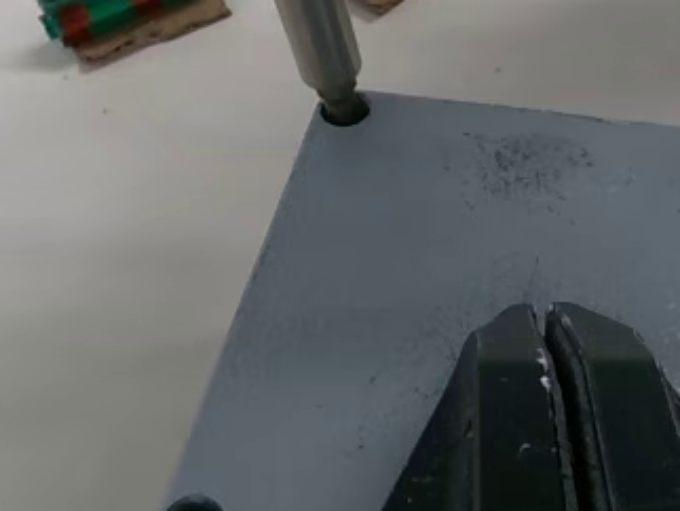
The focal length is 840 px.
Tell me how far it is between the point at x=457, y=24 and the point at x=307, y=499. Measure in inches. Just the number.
6.5
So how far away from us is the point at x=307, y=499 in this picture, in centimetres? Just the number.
9.4
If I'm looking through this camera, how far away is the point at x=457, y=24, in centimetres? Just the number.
22.7
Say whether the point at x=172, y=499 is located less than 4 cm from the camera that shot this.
No
